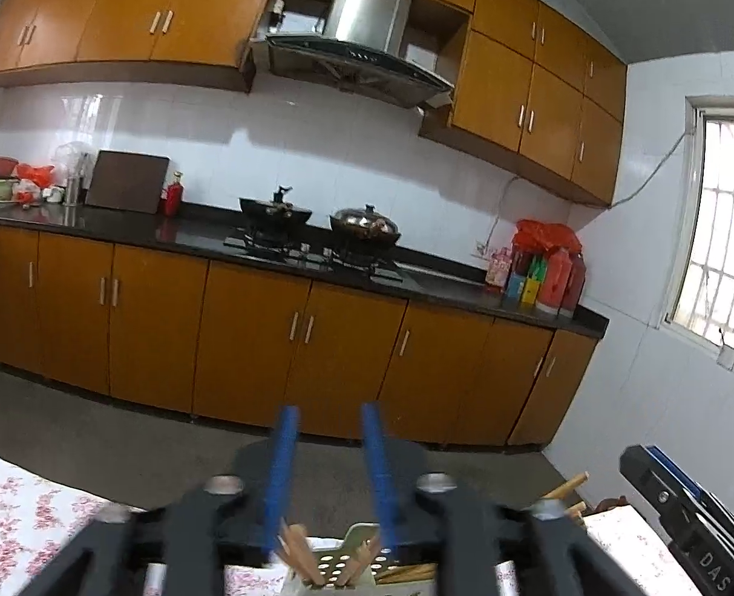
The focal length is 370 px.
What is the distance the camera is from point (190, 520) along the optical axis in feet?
0.195

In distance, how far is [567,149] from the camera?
63.98 inches

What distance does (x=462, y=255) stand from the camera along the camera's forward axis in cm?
204.4

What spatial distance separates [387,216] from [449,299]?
2.096 ft

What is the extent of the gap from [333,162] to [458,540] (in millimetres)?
1861

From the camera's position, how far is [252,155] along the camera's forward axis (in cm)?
166.8

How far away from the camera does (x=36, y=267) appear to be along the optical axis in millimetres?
1042

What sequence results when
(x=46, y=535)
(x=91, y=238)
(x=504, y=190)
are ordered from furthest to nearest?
1. (x=504, y=190)
2. (x=91, y=238)
3. (x=46, y=535)

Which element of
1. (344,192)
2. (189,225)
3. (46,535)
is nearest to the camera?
(46,535)

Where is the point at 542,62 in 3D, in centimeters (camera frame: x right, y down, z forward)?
(92.0, -120.1, 146.8)

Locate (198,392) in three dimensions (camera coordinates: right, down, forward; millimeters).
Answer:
(-673, 377, 1360)

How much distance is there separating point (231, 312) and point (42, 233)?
0.857m

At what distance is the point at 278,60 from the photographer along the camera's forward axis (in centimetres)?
137.6

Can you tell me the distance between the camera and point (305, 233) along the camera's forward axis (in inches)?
66.78

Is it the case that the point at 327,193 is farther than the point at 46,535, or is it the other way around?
the point at 327,193

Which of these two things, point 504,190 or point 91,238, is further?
point 504,190

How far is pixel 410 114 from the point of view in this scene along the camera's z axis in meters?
1.784

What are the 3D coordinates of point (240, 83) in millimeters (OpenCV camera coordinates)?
(-546, -986, 1427)

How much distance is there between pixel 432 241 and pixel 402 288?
2.186 ft

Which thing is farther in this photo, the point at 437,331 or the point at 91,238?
the point at 437,331

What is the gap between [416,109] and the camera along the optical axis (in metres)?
1.781

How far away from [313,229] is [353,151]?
44.4 centimetres

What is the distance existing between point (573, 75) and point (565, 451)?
2.053 metres
